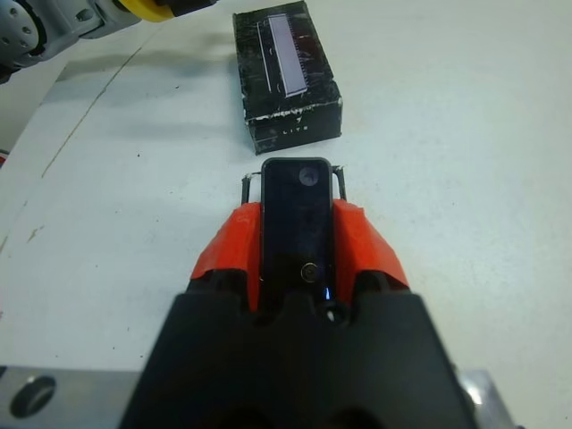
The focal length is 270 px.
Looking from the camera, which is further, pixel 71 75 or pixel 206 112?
pixel 71 75

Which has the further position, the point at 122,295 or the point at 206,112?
the point at 206,112

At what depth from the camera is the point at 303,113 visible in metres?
0.148

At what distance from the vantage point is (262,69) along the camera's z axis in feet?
0.541

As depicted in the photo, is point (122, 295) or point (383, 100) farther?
point (383, 100)

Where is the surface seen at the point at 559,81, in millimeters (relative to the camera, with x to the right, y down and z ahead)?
(175, -99, 169)

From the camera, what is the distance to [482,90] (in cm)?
17.2

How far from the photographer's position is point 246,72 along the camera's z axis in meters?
0.166

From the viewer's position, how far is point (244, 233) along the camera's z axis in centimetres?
9.3

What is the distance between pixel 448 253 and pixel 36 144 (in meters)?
0.290

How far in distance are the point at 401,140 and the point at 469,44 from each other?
11.0cm

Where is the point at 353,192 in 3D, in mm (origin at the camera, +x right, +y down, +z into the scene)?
(33, -22, 150)

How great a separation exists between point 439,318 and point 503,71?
0.179 m

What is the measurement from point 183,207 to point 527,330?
0.179 m

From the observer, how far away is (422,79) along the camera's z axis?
183 millimetres

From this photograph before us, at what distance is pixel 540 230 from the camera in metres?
0.129

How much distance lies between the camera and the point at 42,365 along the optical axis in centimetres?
12.4

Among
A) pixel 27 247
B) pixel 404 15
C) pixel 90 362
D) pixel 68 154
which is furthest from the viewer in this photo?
pixel 404 15

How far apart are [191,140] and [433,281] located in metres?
0.169

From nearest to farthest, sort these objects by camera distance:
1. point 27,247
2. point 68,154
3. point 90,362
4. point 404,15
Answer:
1. point 90,362
2. point 27,247
3. point 68,154
4. point 404,15

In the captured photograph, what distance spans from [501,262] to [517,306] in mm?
20

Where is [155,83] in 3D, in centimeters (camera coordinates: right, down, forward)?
(-11.3, -12.0, 21.5)

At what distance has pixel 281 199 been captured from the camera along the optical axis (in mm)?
114
